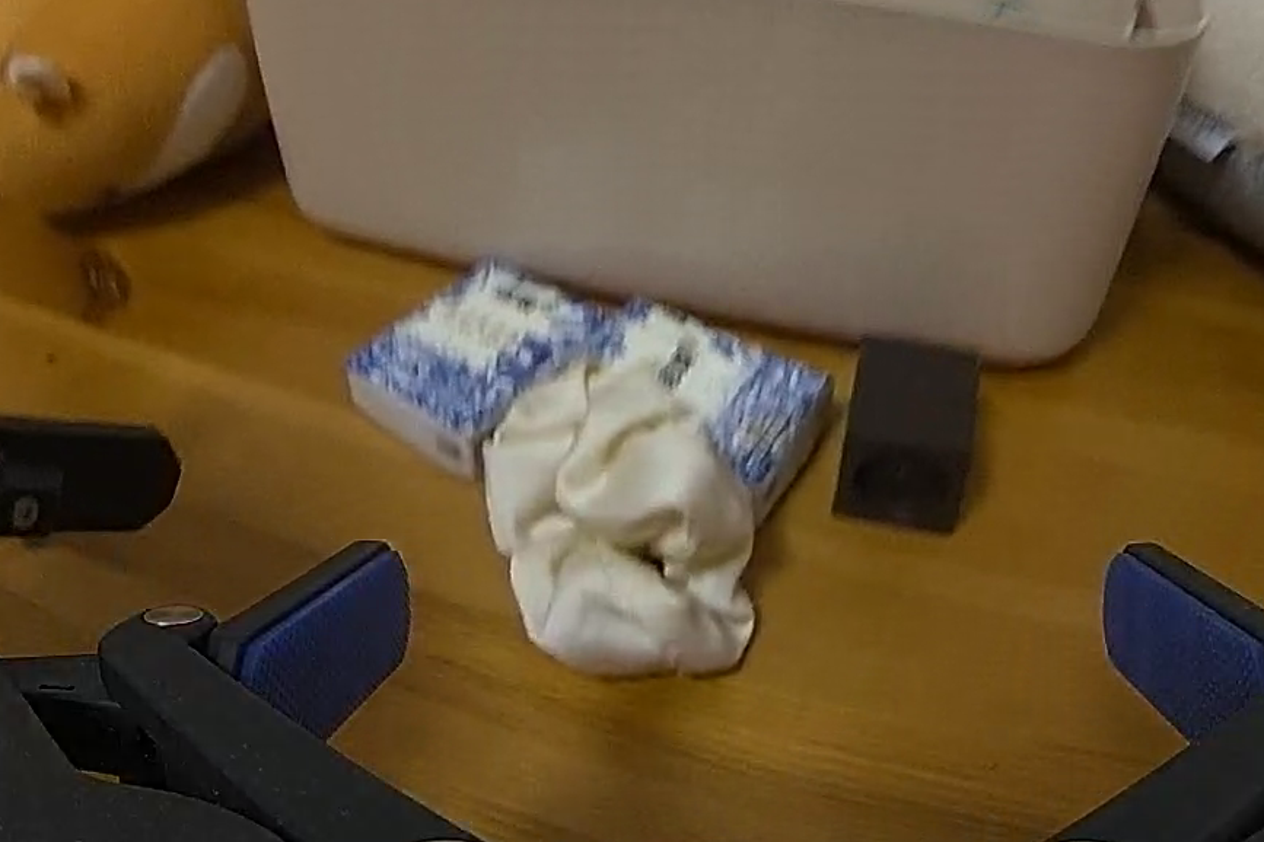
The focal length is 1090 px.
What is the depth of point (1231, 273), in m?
0.384
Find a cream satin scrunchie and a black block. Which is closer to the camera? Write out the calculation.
Cream satin scrunchie: pixel (617, 513), depth ≈ 22.6 cm
Black block: pixel (917, 395), depth ≈ 27.0 cm
Depths: 22.6 < 27.0
Answer: cream satin scrunchie
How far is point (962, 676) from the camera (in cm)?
24.1
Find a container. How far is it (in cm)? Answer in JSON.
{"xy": [901, 92], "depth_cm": 26.1}
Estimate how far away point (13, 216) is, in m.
0.351
